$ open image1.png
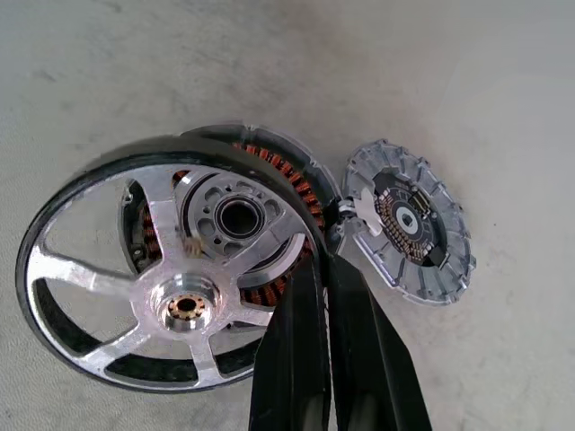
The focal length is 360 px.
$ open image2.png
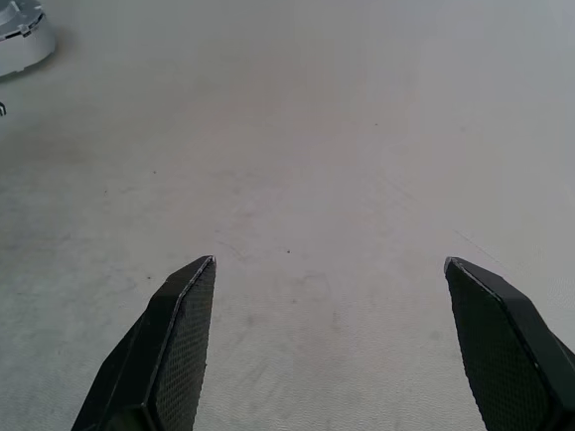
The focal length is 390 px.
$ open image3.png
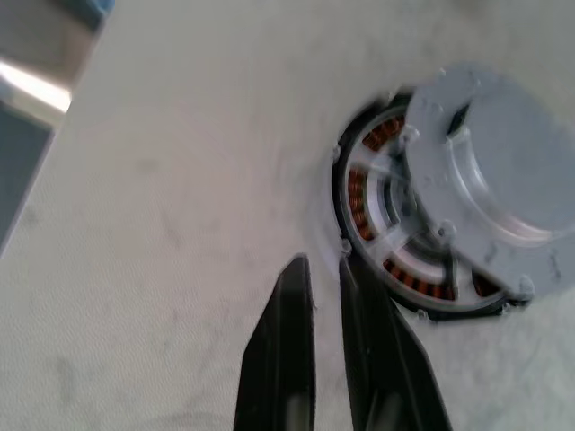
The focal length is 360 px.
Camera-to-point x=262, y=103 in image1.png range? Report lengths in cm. 21.0 cm
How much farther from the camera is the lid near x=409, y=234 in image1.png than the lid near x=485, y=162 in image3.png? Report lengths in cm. 6.5 cm
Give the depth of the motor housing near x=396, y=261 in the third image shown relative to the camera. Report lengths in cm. 12.2 cm
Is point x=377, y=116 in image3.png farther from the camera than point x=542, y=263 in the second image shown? No
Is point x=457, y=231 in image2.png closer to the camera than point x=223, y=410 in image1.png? No
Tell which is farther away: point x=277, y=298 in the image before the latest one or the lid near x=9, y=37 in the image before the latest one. The lid near x=9, y=37 in the image before the latest one
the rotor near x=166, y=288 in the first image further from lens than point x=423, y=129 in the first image No
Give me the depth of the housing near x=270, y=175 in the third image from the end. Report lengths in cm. 8.5 cm
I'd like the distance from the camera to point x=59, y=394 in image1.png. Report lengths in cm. 12.8 cm
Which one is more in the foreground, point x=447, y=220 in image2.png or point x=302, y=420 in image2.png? Point x=302, y=420 in image2.png
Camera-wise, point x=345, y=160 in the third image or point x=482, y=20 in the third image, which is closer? Point x=345, y=160 in the third image
